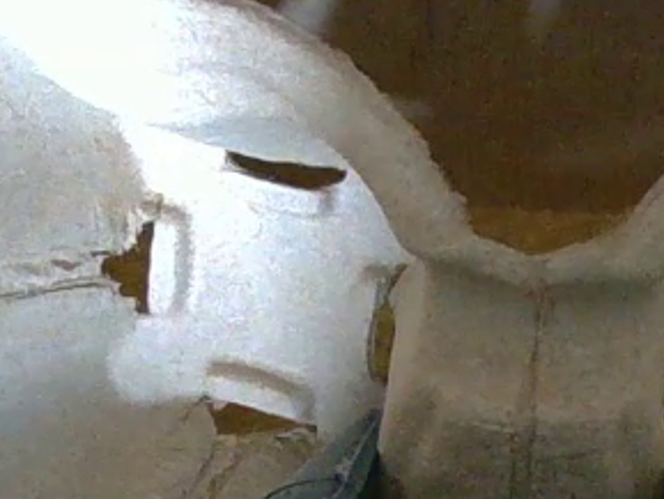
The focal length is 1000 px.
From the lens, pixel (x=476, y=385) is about 4.4 inches away.
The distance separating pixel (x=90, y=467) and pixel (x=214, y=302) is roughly 1.3 inches.
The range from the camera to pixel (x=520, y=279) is 4.4 inches.
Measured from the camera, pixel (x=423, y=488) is 4.6 inches away.
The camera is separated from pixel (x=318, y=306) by 6.2 inches.
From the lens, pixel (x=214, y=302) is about 6.3 inches away.
